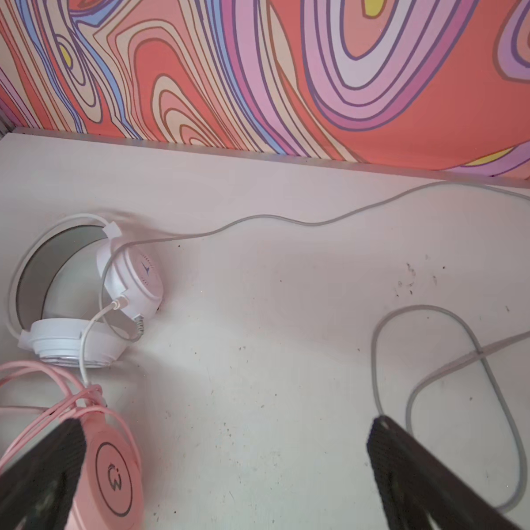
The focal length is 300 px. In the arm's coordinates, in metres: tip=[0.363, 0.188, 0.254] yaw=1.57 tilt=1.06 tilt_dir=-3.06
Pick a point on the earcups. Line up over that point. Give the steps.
Earcups: at (113, 477)
Where the gripper would land: (258, 461)
Gap right in the picture ≈ -0.106 m
Gap up in the picture ≈ -0.011 m
Picture right, in the arm's axes = (cos(yaw), sin(yaw)) = (cos(1.57), sin(1.57)) = (0.001, 1.000)
Picture up, in the arm's axes = (-sin(yaw), cos(yaw)) = (-1.000, 0.001)
Move = gap right × picture right + gap up × picture up = -0.106 × (0.001, 1.000) + (-0.011) × (-1.000, 0.001) = (0.011, -0.106) m
Goal = tip + move = (0.363, 0.188) + (0.011, -0.106) = (0.374, 0.082) m
Length of the move = √(0.011² + (-0.106)²) = 0.107 m
Lined up before moving (within 0.02 m)? 0.107 ≥ 0.02, so no
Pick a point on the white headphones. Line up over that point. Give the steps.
White headphones: at (94, 339)
Where the gripper would land: (258, 461)
Gap right in the picture ≈ -0.162 m
Gap up in the picture ≈ 0.103 m
Picture right, in the arm's axes = (cos(yaw), sin(yaw)) = (cos(1.57), sin(1.57)) = (0.001, 1.000)
Picture up, in the arm's axes = (-sin(yaw), cos(yaw)) = (-1.000, 0.001)
Move = gap right × picture right + gap up × picture up = -0.162 × (0.001, 1.000) + 0.103 × (-1.000, 0.001) = (-0.103, -0.162) m
Goal = tip + move = (0.363, 0.188) + (-0.103, -0.162) = (0.260, 0.026) m
Length of the move = √((-0.103)² + (-0.162)²) = 0.192 m
Lined up before moving (within 0.02 m)? 0.192 ≥ 0.02, so no
